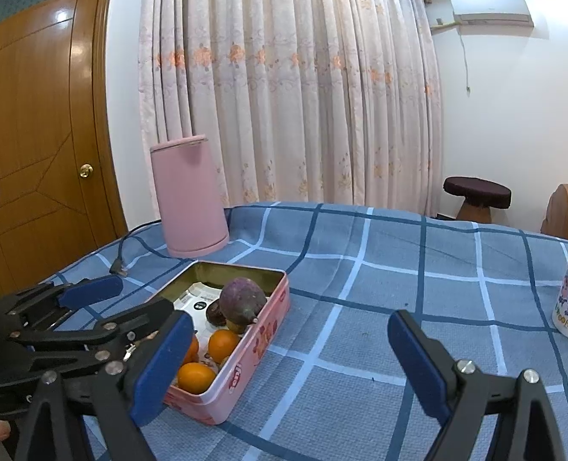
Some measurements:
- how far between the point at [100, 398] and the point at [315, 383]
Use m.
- Around 0.206 m.
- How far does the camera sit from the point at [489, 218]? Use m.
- Around 1.604 m.
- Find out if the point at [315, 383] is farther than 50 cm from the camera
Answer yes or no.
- No.
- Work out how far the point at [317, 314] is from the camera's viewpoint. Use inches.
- Around 12.2 in.
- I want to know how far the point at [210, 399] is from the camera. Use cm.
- Around 16.4 cm.
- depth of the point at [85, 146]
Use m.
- Around 0.834 m.
